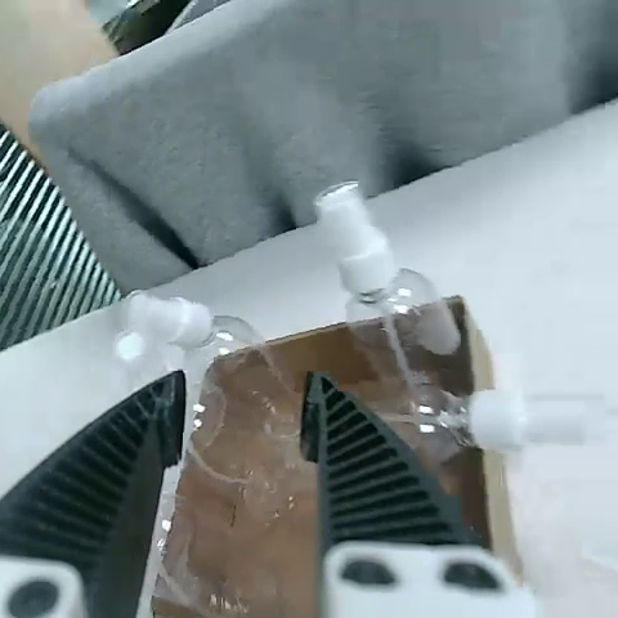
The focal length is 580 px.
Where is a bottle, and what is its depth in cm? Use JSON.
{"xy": [417, 331], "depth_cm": 25.6}
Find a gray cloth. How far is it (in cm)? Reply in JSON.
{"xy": [192, 148], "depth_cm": 48.6}
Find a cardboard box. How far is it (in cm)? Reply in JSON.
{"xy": [232, 541], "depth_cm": 33.0}
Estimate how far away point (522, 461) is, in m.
0.273
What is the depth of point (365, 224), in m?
0.239
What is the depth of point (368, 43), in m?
0.400
